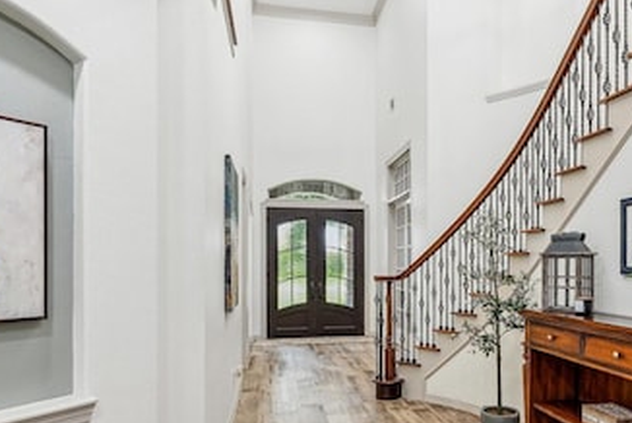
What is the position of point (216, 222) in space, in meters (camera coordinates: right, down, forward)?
(-0.59, 0.06, 3.68)

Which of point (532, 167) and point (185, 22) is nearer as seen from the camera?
point (185, 22)

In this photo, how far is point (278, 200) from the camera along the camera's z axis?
929 centimetres

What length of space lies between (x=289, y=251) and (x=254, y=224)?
0.70 m

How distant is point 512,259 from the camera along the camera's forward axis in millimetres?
4280

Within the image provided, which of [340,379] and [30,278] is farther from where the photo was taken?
[340,379]

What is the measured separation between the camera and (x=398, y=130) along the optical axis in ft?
25.5

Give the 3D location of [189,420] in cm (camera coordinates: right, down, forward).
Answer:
(-61, 102, 300)

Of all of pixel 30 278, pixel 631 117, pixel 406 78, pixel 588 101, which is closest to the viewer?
pixel 30 278

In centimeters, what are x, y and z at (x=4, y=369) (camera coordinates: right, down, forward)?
(-110, 56, 226)

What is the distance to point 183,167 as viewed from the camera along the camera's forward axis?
3.01 m

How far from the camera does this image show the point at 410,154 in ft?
24.0

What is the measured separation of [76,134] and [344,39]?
7735mm

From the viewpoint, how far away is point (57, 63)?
2420 millimetres

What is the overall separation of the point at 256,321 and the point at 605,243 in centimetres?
667

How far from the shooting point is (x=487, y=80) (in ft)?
19.3

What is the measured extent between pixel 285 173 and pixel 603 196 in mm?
6512

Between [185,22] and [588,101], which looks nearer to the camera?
[185,22]

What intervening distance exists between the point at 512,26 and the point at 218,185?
3.73 metres

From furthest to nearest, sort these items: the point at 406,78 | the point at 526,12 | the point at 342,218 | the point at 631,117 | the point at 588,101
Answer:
the point at 342,218, the point at 406,78, the point at 526,12, the point at 588,101, the point at 631,117

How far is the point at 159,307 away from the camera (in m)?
2.87

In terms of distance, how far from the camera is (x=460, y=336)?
4.85 metres

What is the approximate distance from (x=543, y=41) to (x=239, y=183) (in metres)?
3.27
